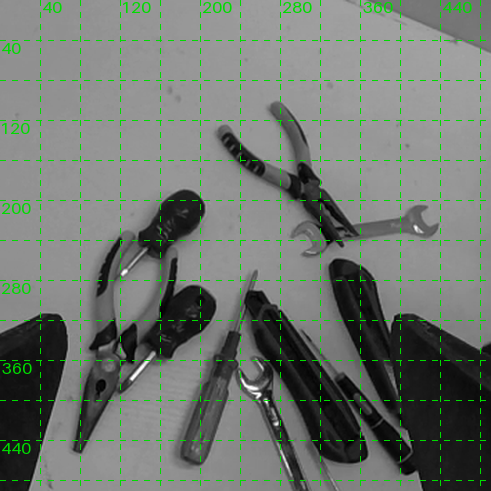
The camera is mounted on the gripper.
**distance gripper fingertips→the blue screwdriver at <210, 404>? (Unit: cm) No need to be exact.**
26 centimetres

